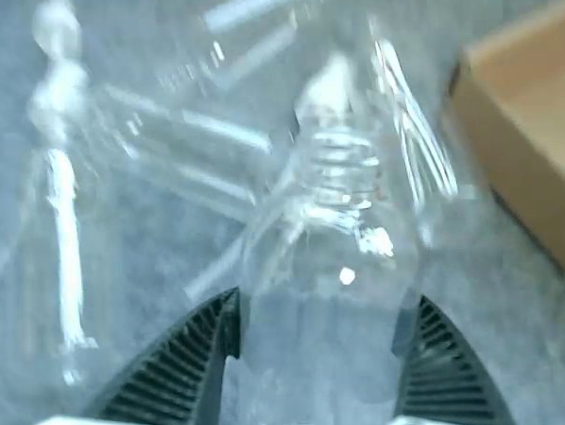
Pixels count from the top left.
Point (105, 149) sits 22.7 cm from the camera.
Seen from the camera, point (237, 57) lies at a depth of 25.1 cm.
The picture puts point (412, 50) at a depth of 24.3 cm.
In camera coordinates, point (368, 16) has a depth of 25.8 cm.
Point (390, 40) lies at roughly 24.8 cm from the camera.
The camera depth at point (158, 413) is 8.1 cm.
The distance between the lens and point (70, 26) is 24.8 cm.
